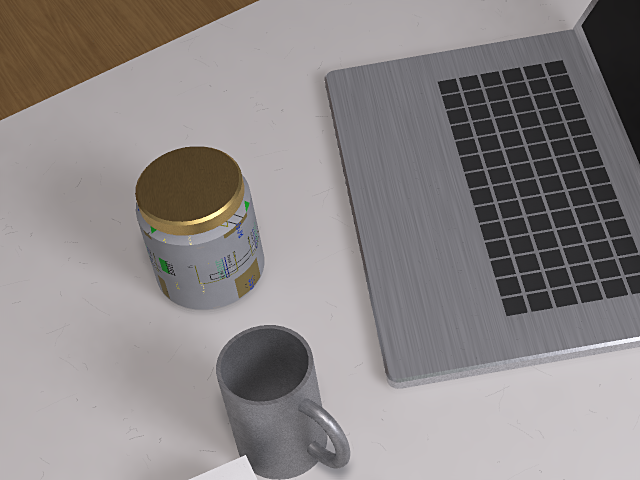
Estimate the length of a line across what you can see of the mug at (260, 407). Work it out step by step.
Real size ~ 6.3 cm
Edge pixels: (228, 417), (318, 391)
Apparent size = sqrt((318 - 228)**2 + (417 - 391)**2) = 94 px
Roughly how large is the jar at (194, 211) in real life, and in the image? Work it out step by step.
Real size ~ 12.6 cm
Edge pixels: (179, 148), (219, 307)
Apparent size = sqrt((219 - 179)**2 + (307 - 148)**2) = 164 px
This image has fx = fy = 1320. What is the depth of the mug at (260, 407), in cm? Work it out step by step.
Depth = focal length * real size / apparent size = 1320 * 6.3 / 94 = 88.5 cm
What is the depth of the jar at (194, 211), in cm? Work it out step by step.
Depth = focal length * real size / apparent size = 1320 * 12.6 / 164 = 101.4 cm
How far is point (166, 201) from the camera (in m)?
0.968
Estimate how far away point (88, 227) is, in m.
1.101
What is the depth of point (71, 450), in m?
0.958
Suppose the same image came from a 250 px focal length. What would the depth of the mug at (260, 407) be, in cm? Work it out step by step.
Depth = focal length * real size / apparent size = 250 * 6.3 / 94 = 16.8 cm
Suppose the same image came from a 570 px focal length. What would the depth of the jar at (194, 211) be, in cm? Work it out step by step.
Depth = focal length * real size / apparent size = 570 * 12.6 / 164 = 43.8 cm
